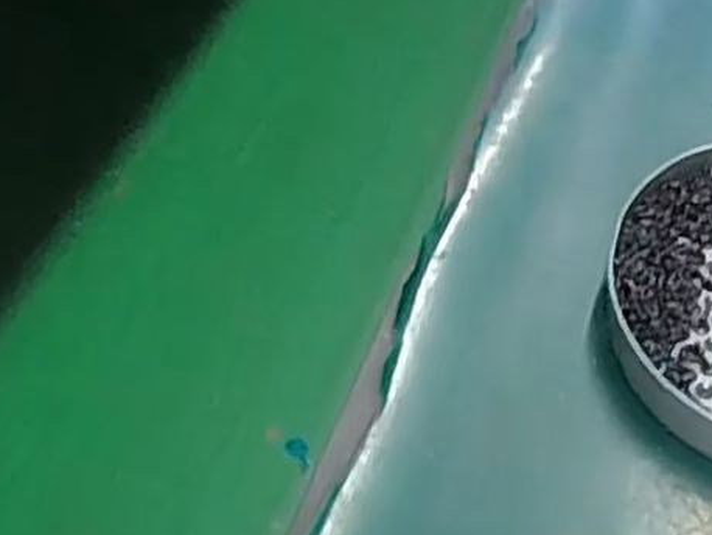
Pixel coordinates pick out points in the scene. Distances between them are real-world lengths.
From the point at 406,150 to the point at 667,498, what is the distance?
0.163 m

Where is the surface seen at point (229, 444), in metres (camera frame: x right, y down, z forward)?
(-0.037, 0.052, 0.304)

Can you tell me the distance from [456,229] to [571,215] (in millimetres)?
39

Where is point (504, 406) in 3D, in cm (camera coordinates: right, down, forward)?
(4.4, 4.1, 28.8)

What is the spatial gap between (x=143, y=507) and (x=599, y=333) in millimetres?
143

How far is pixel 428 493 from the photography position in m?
0.274

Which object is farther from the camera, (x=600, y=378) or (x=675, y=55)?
(x=675, y=55)

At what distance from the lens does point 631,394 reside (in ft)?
0.927

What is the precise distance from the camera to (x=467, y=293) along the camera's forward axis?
309 millimetres

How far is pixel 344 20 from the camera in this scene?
41.3cm

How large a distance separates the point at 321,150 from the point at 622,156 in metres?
0.112

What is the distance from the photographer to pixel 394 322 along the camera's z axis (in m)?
0.302

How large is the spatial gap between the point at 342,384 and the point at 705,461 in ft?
0.363

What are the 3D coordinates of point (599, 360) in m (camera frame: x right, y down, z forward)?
(0.073, 0.028, 0.291)

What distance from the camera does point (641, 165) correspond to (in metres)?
0.334

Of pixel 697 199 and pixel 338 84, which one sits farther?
pixel 338 84

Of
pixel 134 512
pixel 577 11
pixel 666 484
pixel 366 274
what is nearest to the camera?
pixel 666 484

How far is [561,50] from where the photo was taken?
1.205 ft

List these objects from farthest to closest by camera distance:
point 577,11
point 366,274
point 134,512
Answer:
point 577,11, point 366,274, point 134,512

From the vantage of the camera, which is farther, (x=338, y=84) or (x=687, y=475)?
(x=338, y=84)

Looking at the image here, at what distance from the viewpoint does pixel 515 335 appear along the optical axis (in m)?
0.300

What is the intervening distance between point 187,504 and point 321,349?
60 mm

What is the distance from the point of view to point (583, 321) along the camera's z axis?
301mm
